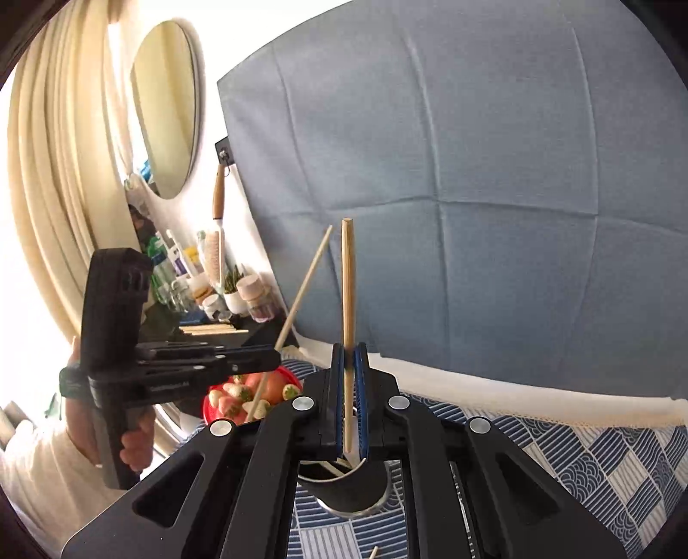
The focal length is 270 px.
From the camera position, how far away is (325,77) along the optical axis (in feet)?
0.91

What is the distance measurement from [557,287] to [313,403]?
33.2 centimetres

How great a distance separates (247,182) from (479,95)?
429 millimetres

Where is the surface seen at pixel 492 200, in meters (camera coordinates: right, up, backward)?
(0.171, 0.098, -0.258)

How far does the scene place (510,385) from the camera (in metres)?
0.37

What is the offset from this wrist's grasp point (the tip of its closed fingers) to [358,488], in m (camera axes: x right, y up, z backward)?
(0.015, -0.169, -0.082)

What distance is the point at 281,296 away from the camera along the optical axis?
1.998 ft

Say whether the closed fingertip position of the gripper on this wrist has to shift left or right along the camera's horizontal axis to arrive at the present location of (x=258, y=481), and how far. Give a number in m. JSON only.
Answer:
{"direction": "left", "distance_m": 0.020}

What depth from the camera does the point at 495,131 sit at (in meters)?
0.21

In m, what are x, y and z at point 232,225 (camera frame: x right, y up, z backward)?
(-0.260, 0.142, -0.572)

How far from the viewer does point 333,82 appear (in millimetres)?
279

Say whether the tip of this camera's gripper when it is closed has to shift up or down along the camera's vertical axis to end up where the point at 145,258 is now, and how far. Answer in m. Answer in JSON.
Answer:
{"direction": "up", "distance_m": 0.059}

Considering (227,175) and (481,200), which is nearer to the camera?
(481,200)

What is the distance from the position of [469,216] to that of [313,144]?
240mm

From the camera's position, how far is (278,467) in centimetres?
5.0

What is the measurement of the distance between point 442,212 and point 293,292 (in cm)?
37.0

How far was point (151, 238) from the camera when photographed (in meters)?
0.78

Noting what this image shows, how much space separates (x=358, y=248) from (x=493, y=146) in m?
0.25

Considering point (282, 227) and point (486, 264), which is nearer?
point (486, 264)

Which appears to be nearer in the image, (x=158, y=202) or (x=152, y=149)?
(x=152, y=149)

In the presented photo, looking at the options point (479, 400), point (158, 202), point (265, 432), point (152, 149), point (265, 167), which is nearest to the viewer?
point (265, 432)

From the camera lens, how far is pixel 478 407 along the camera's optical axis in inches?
14.39

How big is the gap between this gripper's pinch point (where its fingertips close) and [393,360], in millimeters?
405

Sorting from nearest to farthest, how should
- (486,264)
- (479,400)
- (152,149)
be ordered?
(486,264), (479,400), (152,149)

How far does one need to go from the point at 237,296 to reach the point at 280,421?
58.4 cm

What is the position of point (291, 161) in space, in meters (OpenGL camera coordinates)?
(-0.083, 0.200, -0.384)

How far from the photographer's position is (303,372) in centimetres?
52.0
